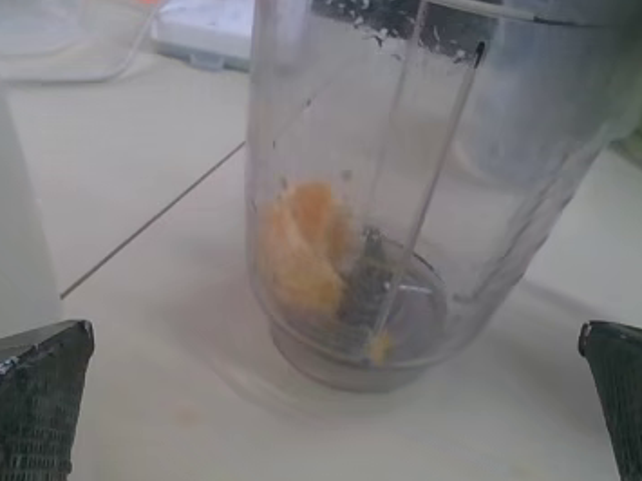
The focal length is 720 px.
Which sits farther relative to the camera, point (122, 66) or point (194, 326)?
point (122, 66)

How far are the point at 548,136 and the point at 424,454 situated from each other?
5.07 inches

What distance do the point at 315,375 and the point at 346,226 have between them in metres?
0.077

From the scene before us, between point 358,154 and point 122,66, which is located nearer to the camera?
point 358,154

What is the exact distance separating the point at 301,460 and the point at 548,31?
0.536 ft

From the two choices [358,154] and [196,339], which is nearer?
[358,154]

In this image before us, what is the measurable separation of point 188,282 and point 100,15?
1.028 ft

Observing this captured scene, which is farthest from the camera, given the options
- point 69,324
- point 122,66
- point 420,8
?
point 122,66

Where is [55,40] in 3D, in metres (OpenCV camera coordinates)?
(-0.187, -0.140, 0.495)

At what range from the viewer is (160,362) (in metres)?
0.280

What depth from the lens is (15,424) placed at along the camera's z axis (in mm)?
69

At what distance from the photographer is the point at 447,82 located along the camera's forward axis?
7.43 inches

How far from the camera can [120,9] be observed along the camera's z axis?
560 millimetres

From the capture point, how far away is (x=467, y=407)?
293 millimetres

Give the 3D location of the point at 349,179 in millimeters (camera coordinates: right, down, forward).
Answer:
(8, -18, 219)

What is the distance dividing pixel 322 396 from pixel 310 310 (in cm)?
4.4

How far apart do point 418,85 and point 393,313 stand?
0.089 m

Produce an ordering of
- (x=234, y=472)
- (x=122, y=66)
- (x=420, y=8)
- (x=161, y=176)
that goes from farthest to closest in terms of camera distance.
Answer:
1. (x=122, y=66)
2. (x=161, y=176)
3. (x=234, y=472)
4. (x=420, y=8)

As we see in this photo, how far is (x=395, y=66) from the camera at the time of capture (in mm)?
190

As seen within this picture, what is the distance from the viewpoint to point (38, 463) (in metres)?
0.076

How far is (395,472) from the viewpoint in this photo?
258 millimetres

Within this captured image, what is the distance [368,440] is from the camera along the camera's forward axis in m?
0.269

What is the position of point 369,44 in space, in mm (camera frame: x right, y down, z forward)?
(12, -51, 191)
